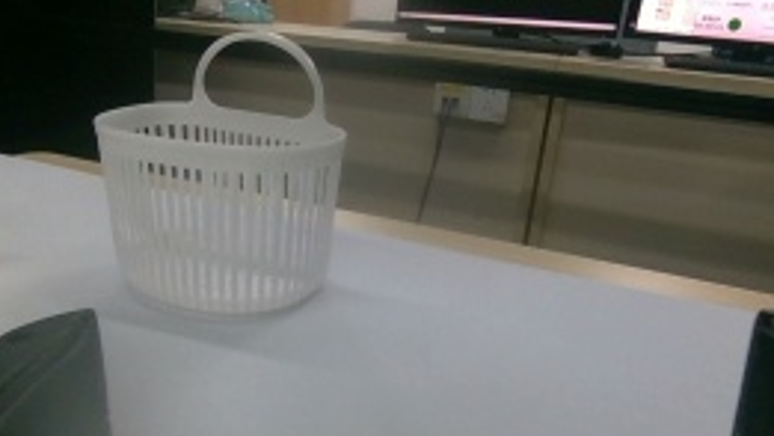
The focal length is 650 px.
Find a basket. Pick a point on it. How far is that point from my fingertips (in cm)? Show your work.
Where the fingertips would meet: at (411, 324), depth ~ 11.2 cm
Basket: at (220, 173), depth ~ 31.1 cm
Forward = object depth - fingertip depth = 31.1 - 11.2 = 19.9 cm
Right of the fingertips ~ -7.6 cm
Down from the fingertips ~ -6.1 cm
Total distance = sqrt(forward**2 + right**2 + down**2) = sqrt(19.9**2 + (-7.6)**2 + (-6.1)**2) = 22.2 cm
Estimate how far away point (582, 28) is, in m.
1.643
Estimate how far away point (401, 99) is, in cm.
151.6
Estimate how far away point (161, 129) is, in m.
0.399
